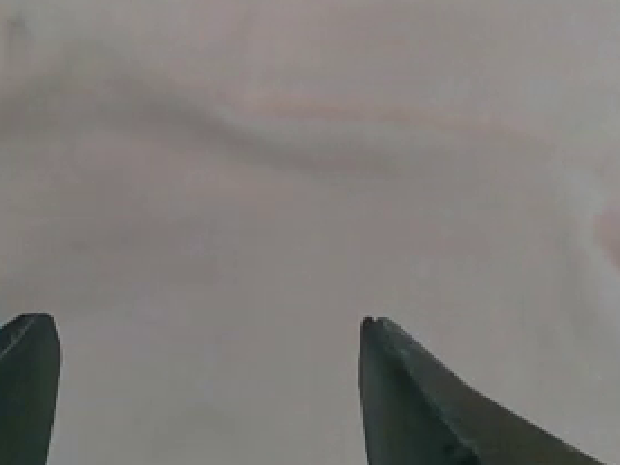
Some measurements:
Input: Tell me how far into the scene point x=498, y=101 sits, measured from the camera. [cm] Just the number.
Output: 23.9
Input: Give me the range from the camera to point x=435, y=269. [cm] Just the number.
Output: 24.4
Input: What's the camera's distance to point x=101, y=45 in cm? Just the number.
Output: 21.2
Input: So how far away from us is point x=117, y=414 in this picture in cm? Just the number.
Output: 23.0
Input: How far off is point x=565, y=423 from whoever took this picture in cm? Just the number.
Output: 26.4
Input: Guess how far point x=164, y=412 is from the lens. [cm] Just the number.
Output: 23.3
